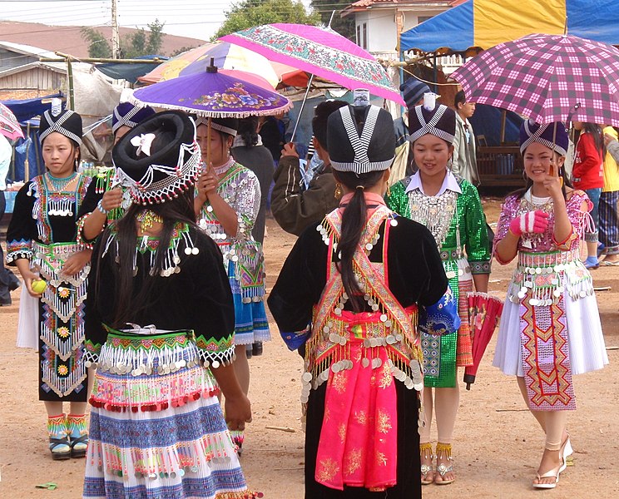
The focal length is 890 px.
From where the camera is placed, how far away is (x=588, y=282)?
15.3 feet

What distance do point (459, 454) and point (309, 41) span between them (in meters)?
2.53

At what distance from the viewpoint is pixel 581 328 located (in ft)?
15.1

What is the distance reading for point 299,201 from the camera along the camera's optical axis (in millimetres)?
4703

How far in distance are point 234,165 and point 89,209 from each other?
2.83 feet

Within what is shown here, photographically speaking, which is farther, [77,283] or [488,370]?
[488,370]

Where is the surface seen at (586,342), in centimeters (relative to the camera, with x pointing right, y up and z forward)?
(143, -48, 459)

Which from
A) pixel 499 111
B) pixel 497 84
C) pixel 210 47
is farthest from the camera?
pixel 499 111

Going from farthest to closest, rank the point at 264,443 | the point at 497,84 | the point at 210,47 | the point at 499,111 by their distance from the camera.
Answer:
the point at 499,111 → the point at 210,47 → the point at 264,443 → the point at 497,84

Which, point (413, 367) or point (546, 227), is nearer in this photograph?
point (413, 367)

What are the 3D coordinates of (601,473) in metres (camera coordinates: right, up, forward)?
(1.59, -1.22, 4.86)

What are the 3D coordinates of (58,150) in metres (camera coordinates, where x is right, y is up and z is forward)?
(-1.45, 0.57, 5.16)

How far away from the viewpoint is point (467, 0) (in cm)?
948

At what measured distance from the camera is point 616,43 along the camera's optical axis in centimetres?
866

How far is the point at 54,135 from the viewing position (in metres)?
5.16

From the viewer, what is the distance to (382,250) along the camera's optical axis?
11.1 ft

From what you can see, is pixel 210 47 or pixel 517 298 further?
pixel 210 47

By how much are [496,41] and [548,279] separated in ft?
16.8

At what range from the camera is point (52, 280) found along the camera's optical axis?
205 inches

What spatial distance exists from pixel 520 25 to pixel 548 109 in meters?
4.77

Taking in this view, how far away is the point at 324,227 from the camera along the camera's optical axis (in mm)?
3488

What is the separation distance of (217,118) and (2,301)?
6.31 m

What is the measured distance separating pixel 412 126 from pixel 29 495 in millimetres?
2844
